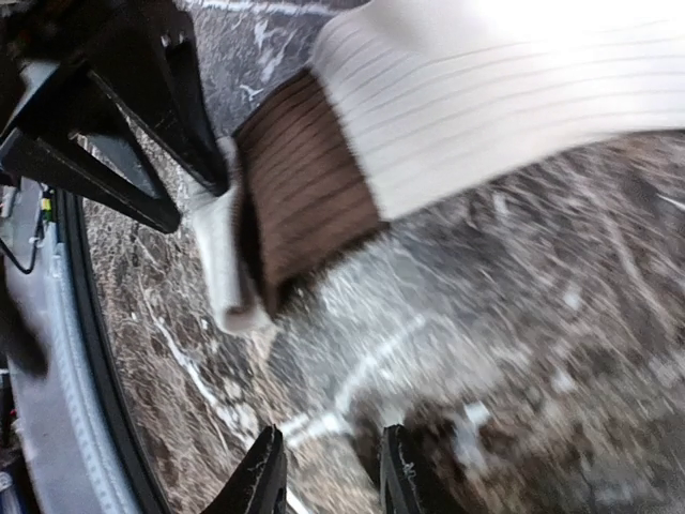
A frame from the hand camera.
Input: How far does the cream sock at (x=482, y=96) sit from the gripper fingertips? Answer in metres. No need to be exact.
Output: Approx. 0.11 metres
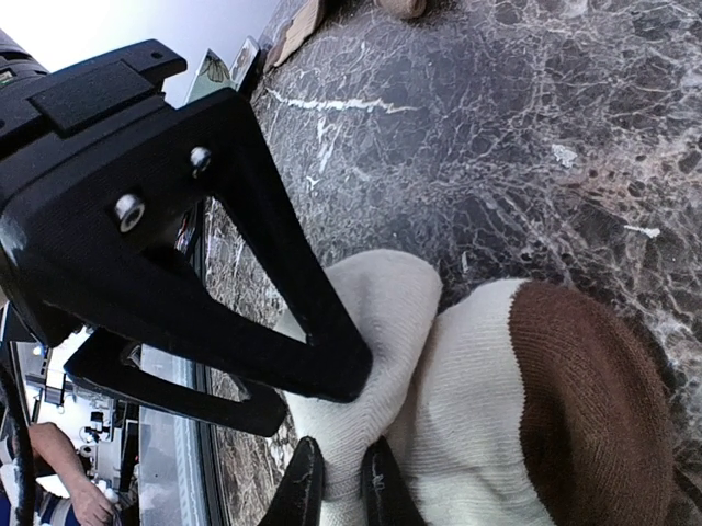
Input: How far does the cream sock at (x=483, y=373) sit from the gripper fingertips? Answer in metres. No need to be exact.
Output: Approx. 0.05 metres
